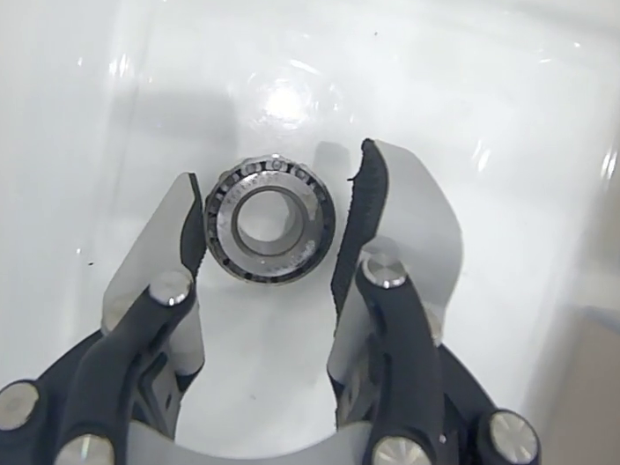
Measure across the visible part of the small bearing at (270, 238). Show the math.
Physical size ~ 3.7 cm
Opposite edges: (270, 157), (270, 284)
Size in the image = 284 - 157 = 127 px
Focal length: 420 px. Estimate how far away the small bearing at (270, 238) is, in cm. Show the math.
Distance from the camera = focal length * physical size / size in the image = 420 * 3.7 / 127 = 12.2 cm
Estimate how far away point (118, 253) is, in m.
0.136
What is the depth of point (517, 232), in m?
0.139
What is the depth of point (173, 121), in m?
0.131
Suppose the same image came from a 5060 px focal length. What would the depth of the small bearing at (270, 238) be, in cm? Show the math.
Distance from the camera = focal length * physical size / size in the image = 5060 * 3.7 / 127 = 147.4 cm
